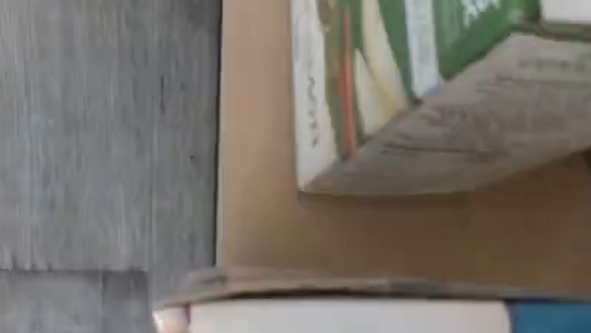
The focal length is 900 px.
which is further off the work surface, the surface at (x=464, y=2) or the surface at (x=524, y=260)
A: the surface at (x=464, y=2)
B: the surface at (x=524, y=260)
A
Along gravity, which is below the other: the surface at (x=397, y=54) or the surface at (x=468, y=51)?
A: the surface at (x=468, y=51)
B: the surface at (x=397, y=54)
B
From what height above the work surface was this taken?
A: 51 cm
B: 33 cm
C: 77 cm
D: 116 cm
B
